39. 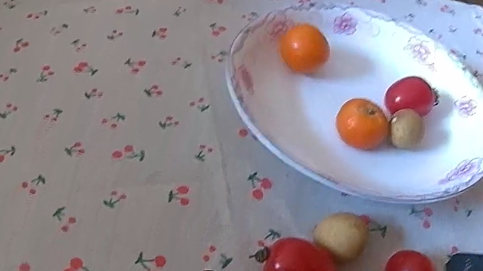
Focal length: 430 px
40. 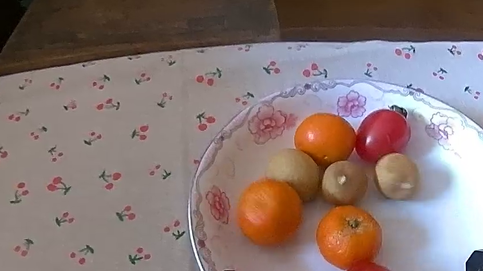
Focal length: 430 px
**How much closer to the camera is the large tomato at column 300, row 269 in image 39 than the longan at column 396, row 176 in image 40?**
3.5 cm.

